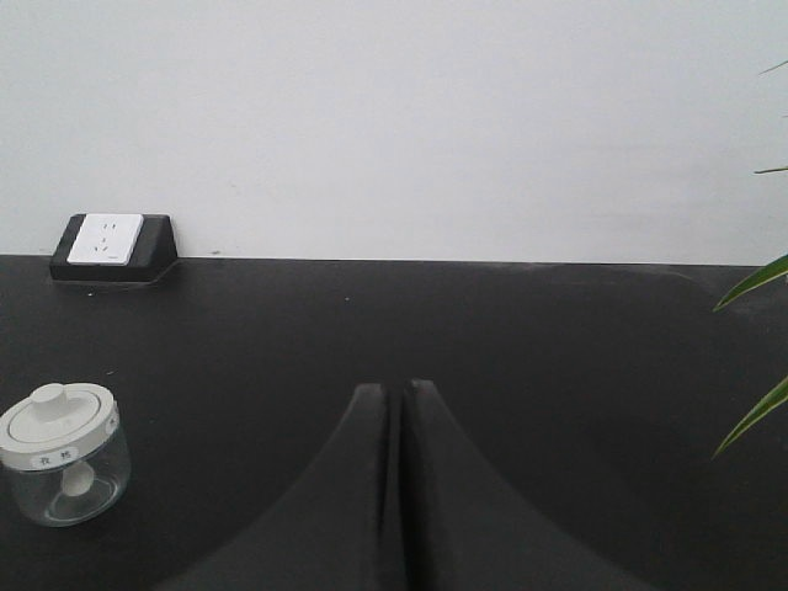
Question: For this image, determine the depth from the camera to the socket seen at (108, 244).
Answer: About 86.3 cm.

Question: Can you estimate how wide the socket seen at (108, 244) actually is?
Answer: About 8.8 cm.

